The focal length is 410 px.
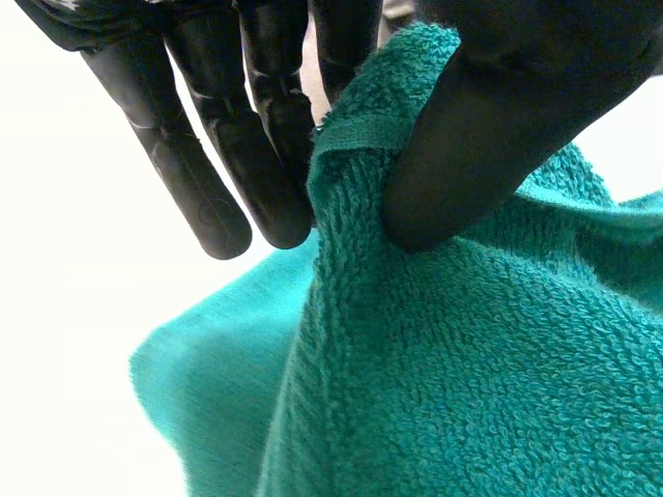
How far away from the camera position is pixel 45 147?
64.7cm

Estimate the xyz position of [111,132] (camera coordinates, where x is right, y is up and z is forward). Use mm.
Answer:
(-399, 217, 729)

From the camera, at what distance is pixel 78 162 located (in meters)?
0.684

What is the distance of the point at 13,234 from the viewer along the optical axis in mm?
598

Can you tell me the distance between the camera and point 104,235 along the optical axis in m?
0.541

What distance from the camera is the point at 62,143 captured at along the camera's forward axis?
2.188ft

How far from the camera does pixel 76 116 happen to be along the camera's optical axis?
0.682m

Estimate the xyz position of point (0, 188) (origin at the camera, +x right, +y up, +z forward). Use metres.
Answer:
(-0.496, 0.094, 0.603)

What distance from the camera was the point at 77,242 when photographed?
53.4 cm

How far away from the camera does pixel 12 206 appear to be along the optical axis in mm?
610

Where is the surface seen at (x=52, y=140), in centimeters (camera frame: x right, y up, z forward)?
(-45.6, 18.2, 65.5)

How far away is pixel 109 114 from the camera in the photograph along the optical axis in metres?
0.725
